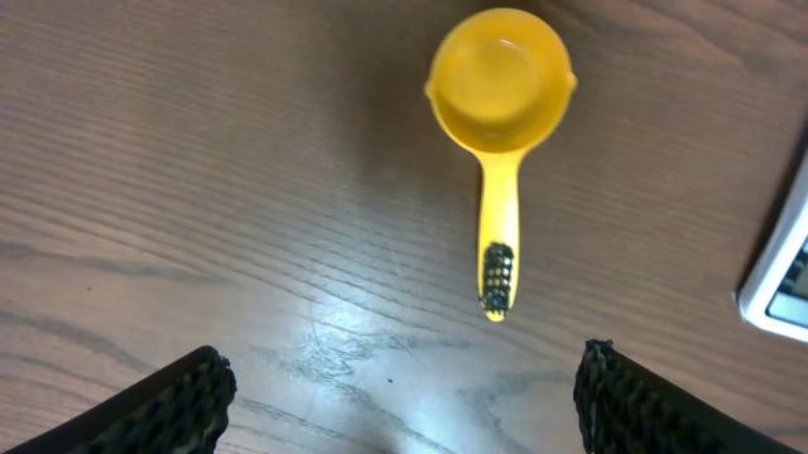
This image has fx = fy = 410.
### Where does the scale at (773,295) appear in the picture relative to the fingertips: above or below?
above

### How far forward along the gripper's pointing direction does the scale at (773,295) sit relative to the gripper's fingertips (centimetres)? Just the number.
10.6

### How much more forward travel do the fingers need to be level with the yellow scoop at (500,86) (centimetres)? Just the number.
15.6

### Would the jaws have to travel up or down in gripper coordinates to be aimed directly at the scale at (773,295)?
down

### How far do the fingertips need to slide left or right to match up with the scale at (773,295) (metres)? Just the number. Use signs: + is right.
+0.194

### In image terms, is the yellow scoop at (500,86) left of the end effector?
no

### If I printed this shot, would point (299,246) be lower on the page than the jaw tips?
no

